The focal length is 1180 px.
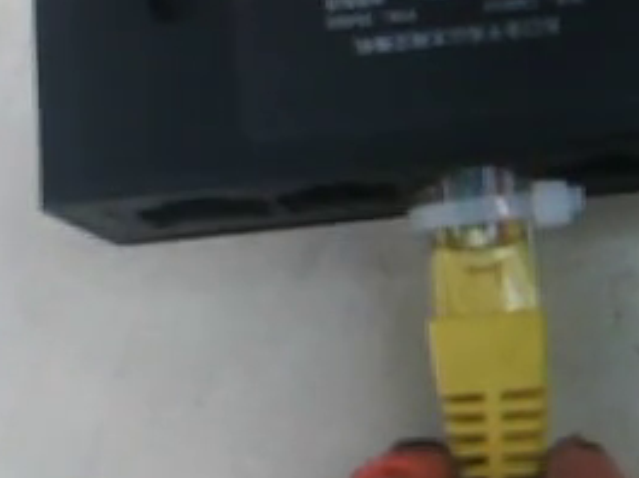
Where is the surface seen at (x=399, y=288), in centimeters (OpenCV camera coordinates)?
(0.9, 0.6, 13.3)

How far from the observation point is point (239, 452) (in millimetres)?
133

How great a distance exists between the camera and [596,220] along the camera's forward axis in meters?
0.13

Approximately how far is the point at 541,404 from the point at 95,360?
0.05 metres

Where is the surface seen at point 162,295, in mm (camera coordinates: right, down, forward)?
(-17, 6, 137)

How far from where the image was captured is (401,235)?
0.13 metres

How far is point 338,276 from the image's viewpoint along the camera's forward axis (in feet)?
0.44

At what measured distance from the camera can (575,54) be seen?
0.355 ft

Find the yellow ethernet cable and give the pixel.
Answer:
(490, 368)

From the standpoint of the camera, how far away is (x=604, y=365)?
128 millimetres

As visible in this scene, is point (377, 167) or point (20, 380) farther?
point (20, 380)

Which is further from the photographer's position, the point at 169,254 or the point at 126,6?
the point at 169,254

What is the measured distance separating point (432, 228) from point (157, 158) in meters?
0.03

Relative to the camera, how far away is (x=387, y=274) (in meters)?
0.13

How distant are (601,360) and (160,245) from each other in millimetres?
51

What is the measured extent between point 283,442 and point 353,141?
1.53 inches

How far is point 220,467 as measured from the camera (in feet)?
0.44
